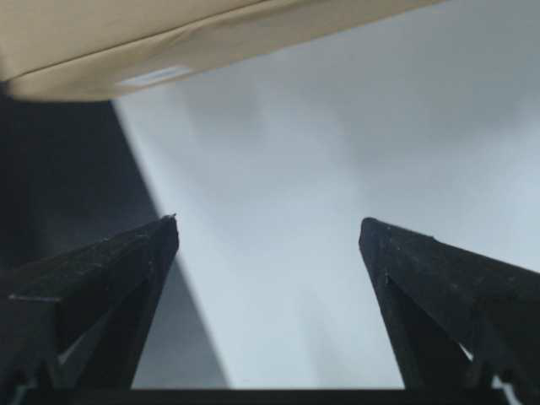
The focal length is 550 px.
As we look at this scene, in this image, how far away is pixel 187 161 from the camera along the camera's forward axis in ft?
0.955

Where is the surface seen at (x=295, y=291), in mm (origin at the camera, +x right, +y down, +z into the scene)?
(16, 44, 300)

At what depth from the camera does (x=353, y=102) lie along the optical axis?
27.5 cm

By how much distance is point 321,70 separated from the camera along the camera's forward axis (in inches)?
10.78

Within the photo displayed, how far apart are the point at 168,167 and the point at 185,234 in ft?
0.122

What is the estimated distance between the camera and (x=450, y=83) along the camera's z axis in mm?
267

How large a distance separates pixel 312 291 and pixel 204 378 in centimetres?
8.2

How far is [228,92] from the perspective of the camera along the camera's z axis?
28.1 centimetres

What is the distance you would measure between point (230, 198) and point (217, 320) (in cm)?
7.0

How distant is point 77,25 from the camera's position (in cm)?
16.0

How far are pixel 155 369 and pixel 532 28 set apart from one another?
0.870ft

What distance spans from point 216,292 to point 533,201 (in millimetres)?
172

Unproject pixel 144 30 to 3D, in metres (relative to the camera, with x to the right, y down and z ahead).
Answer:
(-0.035, -0.052, 0.160)

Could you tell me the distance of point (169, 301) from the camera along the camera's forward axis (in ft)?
1.006

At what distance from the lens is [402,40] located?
0.265m

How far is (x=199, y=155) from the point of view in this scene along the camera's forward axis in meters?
0.290

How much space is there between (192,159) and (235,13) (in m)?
0.138

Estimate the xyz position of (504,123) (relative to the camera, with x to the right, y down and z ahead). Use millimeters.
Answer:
(116, -43, 268)
